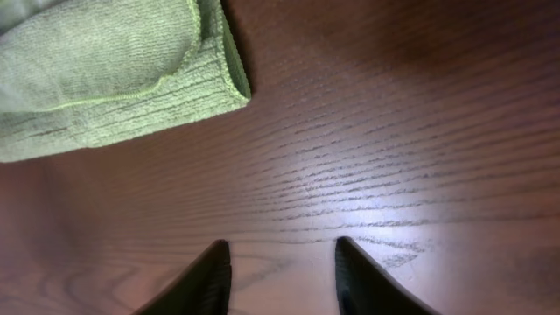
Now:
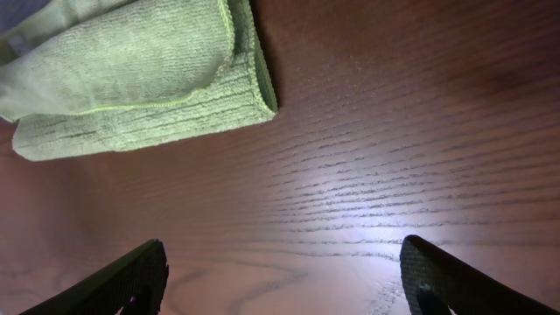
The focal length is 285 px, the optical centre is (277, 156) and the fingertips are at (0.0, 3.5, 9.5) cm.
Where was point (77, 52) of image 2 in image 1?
[39, 44]
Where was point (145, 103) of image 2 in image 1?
[114, 95]
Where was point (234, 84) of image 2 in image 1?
[203, 70]
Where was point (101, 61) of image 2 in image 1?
[66, 53]
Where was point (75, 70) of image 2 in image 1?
[39, 63]
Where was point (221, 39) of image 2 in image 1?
[187, 24]
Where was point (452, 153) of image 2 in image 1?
[426, 132]
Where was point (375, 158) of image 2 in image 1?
[351, 141]
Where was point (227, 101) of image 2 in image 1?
[198, 89]
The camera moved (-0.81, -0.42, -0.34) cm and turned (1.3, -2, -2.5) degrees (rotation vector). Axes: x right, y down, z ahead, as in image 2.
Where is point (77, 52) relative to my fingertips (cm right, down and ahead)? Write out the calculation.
In image 1: (39, 44)
Lens distortion: small
With the camera's turn undone = (39, 44) rotated by (-1.3, 2, 2.5) degrees = (62, 45)
Disparity in x = 62 - 77 = -15 px
Pixels from centre = 62 - 277 = -215 px
Depth = (focal length * move right - pixels from centre * move ahead) / disparity = (285 * (-0.81) - (-215) * (-0.34)) / (-15) = (-230.85 - 73.1) / (-15) = -303.95 / (-15) = 20.3 cm
Right of the camera ~ -14.4 cm
Down from the camera ~ -7.5 cm
From the fingertips = (right, down, depth) - fingertips = (-14.4, -7.5, 20.3) - (0.0, 3.5, 9.5) = (-14.4, -11.0, 10.8) cm
Between the fingers? no
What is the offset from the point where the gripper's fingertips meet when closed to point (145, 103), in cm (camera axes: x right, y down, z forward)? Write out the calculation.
In image 1: (114, 95)
Lens distortion: small
With the camera's turn undone = (114, 95) rotated by (-1.3, 2, 2.5) degrees = (130, 96)
Disparity in x = 130 - 145 = -15 px
Pixels from centre = 130 - 277 = -147 px
Depth = (focal length * move right - pixels from centre * move ahead) / disparity = (285 * (-0.81) - (-147) * (-0.34)) / (-15) = (-230.85 - 49.98) / (-15) = -280.83 / (-15) = 18.7 cm
Right of the camera = (x - centre x) * depth / focal length = (145 - 277) * 18.7 / 285 = -8.7 cm
Down from the camera = (y - centre y) * depth / focal length = (103 - 156) * 18.7 / 285 = -3.5 cm
From the fingertips = (right, down, depth) - fingertips = (-8.7, -3.5, 18.7) - (0.0, 3.5, 9.5) = (-8.7, -7.0, 9.2) cm
Between the fingers? no
